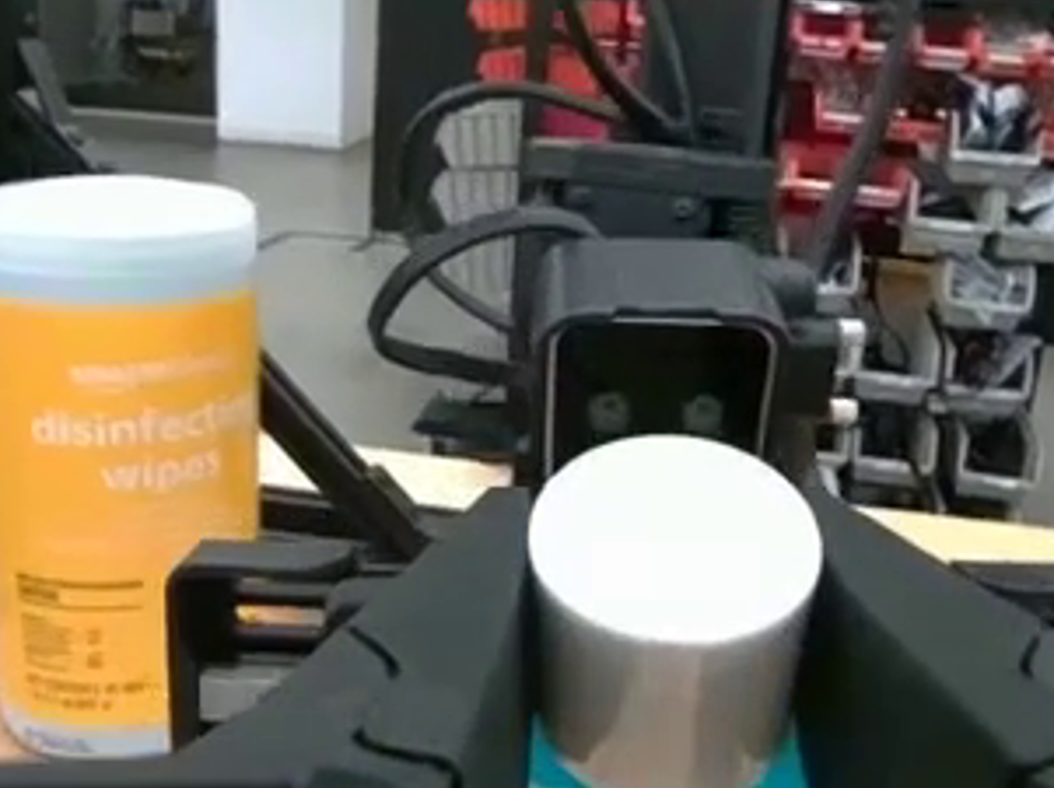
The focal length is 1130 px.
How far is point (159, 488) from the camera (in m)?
0.411
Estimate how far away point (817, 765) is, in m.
0.088
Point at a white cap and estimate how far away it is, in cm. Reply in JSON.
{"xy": [670, 527], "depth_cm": 8.5}
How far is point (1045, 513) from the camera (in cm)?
271.5
